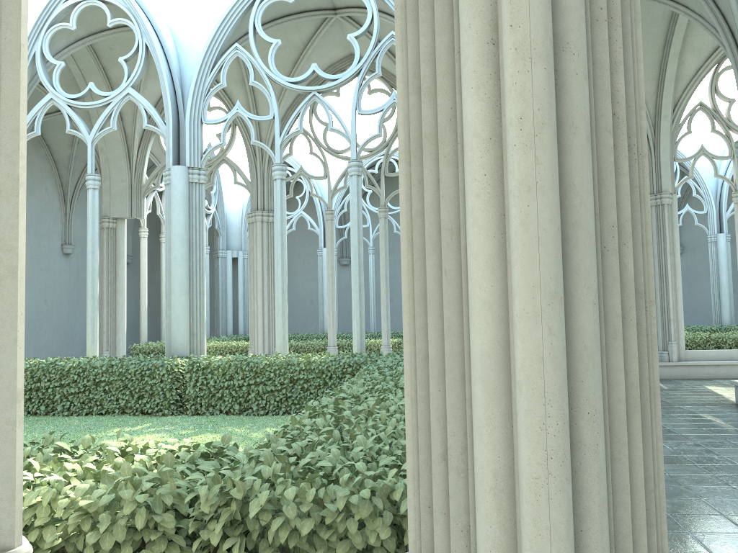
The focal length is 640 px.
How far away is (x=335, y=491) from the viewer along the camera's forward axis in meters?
2.27

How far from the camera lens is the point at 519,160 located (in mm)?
1556

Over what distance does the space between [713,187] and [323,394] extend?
19122 millimetres

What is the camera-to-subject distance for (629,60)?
179cm

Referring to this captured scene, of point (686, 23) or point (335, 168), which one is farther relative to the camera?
point (335, 168)

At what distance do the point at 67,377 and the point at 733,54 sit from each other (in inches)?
453

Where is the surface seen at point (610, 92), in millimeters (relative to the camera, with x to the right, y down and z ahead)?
(648, -495, 1718)

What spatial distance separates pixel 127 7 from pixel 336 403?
974 cm

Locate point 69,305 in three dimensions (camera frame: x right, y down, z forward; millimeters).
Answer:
(-9889, 964, 21106)

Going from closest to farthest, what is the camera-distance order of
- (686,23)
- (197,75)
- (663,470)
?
(663,470), (197,75), (686,23)

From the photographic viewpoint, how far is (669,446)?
6.96m

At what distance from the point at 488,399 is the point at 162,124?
34.3 ft

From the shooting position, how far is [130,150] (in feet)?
51.5

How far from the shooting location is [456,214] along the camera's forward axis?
1748mm

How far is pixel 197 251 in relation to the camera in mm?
10728

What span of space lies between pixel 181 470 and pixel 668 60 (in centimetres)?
1409

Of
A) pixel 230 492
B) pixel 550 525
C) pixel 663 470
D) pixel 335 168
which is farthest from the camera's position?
pixel 335 168

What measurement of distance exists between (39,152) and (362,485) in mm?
20618

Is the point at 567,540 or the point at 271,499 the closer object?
the point at 567,540

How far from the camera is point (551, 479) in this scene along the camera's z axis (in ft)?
4.90

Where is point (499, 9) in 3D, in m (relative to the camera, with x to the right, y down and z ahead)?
(0.34, -0.69, 1.66)

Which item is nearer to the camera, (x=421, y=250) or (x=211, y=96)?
(x=421, y=250)

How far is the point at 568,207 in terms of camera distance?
5.29 feet
